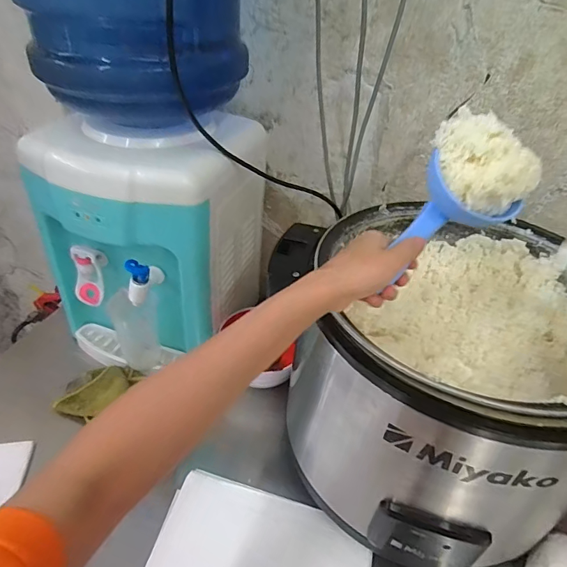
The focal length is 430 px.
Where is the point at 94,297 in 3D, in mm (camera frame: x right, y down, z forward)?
(-292, 21, 670)

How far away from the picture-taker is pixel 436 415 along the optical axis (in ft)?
1.272

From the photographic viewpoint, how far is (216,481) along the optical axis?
58.7 centimetres

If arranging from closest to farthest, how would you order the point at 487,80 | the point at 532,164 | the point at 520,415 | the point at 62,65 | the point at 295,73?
the point at 520,415, the point at 532,164, the point at 62,65, the point at 487,80, the point at 295,73

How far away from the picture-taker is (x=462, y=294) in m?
0.570

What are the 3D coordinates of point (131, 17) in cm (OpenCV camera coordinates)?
(-16.7, -29.1, 47.5)

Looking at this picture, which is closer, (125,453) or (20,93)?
(125,453)

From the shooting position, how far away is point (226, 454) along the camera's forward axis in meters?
0.873

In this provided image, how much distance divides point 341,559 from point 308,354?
0.820ft

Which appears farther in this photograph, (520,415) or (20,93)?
(20,93)

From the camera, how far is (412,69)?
0.593m

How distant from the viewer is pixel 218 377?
0.299 m

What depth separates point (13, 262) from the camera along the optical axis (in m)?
1.183

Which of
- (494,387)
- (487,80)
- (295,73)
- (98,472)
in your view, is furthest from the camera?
(295,73)

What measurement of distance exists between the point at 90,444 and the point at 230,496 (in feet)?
1.169

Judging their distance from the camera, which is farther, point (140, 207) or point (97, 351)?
point (97, 351)

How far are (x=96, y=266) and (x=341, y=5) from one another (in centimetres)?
50.4

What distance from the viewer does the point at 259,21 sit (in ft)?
2.071

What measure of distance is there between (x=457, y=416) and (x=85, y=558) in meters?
0.302

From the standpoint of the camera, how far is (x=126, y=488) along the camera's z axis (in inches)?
10.79

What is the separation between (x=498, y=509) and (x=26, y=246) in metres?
1.214

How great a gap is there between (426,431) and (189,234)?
0.365 metres

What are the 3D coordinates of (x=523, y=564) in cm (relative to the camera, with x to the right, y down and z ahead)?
(28.7, 33.5, 51.7)
